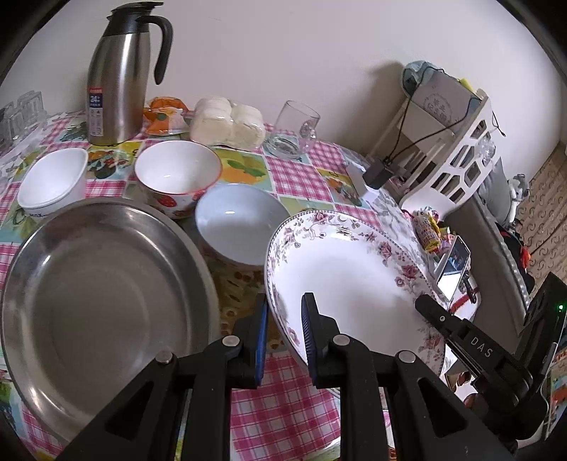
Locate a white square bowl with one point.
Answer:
(53, 184)

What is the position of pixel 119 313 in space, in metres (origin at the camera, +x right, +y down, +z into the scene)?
(-0.145, 0.062, 0.147)

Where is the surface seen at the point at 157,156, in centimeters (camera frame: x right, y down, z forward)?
(-16.9, -11.8, 24.2)

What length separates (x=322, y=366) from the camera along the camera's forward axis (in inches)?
2.76

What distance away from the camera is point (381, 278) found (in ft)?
0.705

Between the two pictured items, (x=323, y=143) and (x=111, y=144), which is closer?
(x=111, y=144)

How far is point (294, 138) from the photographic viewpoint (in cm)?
41.2

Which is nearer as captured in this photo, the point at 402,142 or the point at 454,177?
the point at 454,177

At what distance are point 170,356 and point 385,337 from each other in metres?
0.179

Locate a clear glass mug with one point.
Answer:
(294,128)

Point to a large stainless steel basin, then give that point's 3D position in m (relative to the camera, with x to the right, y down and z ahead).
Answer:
(102, 294), at (-0.166, 0.047, 0.146)

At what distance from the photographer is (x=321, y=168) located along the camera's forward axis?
1.628ft

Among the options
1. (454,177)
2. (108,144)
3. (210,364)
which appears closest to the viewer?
(210,364)

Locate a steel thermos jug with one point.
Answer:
(117,82)

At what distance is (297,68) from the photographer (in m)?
0.436

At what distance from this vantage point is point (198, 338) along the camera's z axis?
145 millimetres

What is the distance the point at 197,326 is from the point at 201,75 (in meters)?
0.551

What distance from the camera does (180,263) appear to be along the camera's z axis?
6.70 inches

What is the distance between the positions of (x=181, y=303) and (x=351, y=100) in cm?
69.3

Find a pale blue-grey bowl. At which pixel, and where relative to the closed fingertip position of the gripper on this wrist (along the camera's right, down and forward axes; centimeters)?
[241, 223], offset (-5.2, -6.0, 14.2)

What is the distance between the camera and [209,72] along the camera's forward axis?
39.0 centimetres

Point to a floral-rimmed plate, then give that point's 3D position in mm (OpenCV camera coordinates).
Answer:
(347,270), at (64, 26, 210)

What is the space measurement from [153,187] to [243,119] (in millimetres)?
210
